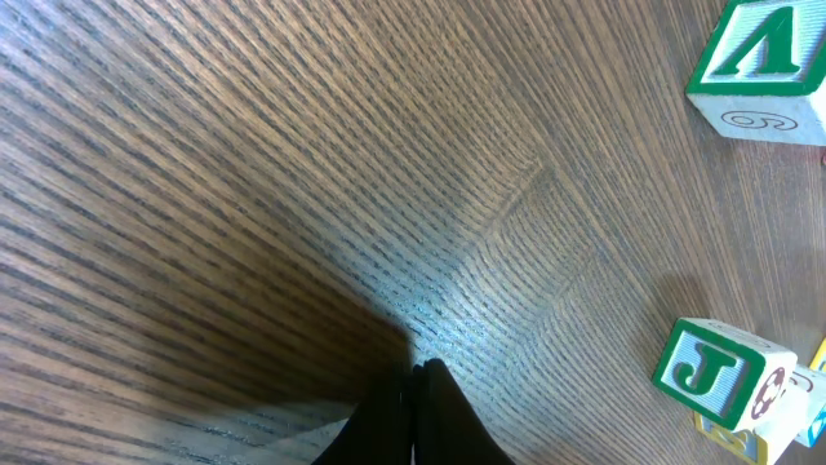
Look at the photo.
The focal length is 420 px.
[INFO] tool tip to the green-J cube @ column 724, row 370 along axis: 3.8cm
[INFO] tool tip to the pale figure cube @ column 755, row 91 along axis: 4.2cm
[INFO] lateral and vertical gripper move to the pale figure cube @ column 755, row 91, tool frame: right 8.9cm; up 5.8cm
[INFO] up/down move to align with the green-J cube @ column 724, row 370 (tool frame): down 3.4cm
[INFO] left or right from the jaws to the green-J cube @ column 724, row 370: right
